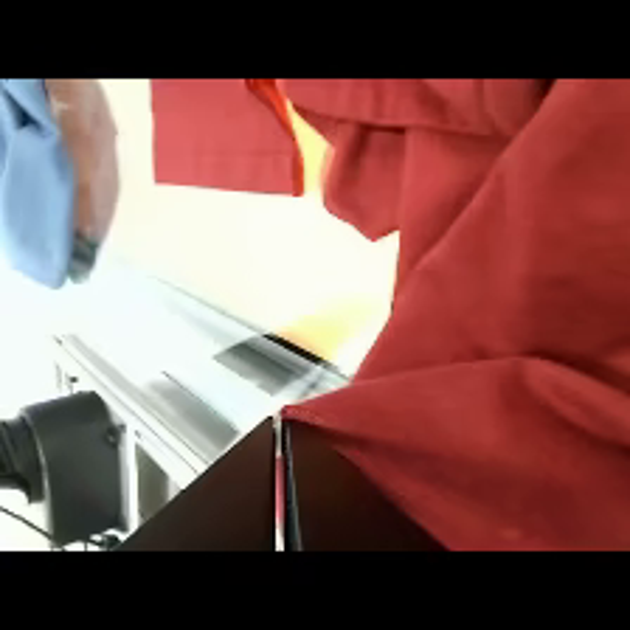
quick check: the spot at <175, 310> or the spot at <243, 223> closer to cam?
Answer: The spot at <243, 223>
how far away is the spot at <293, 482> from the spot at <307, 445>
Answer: 19 mm
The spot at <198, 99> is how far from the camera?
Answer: 448 mm
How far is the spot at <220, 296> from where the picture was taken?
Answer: 491 mm
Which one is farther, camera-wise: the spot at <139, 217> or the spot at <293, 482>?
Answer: The spot at <139, 217>
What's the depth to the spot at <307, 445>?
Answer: 167 mm
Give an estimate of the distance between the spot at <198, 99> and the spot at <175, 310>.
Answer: 180 mm
